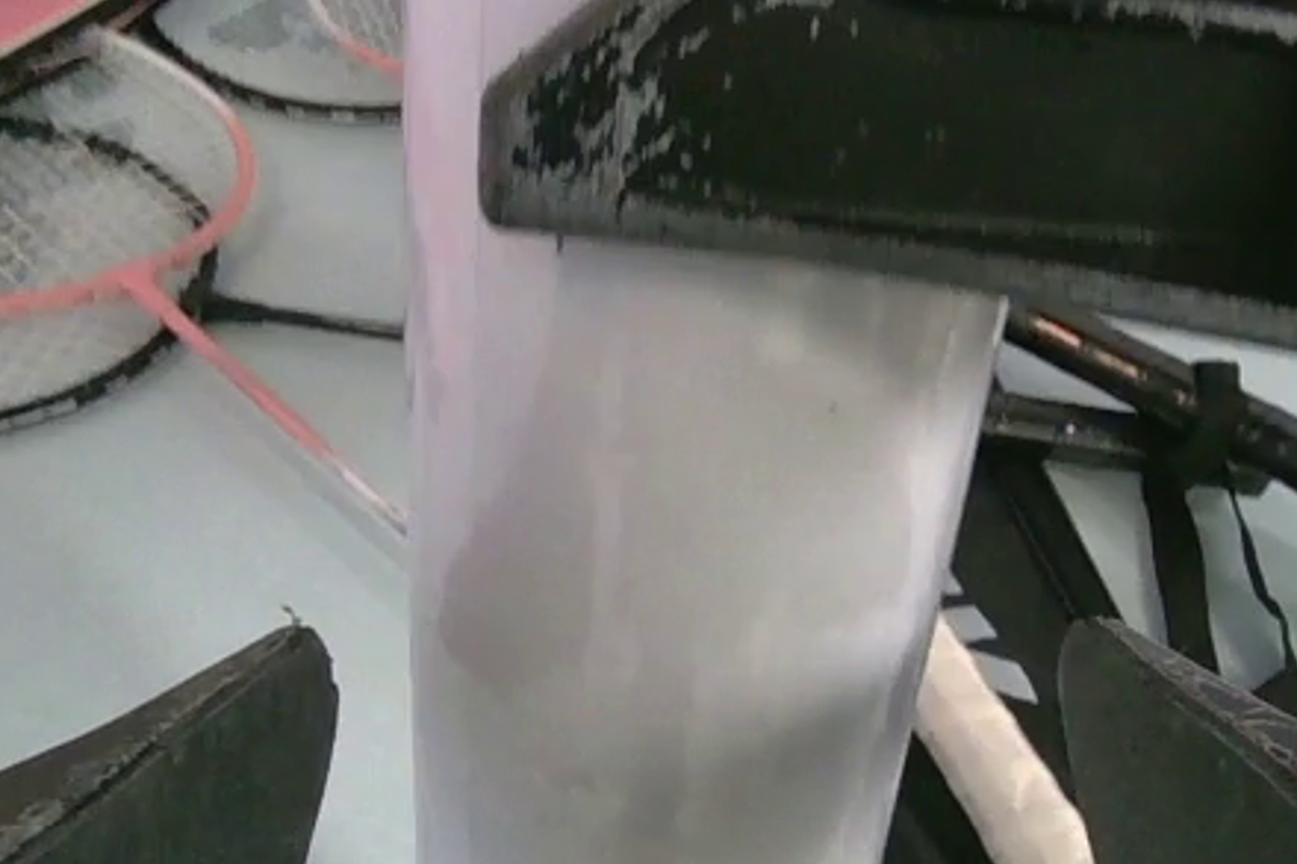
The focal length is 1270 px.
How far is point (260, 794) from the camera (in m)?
0.126
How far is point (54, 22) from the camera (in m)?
0.565
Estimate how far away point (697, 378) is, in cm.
11.8
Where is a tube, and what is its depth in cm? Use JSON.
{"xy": [694, 414], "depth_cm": 12.0}
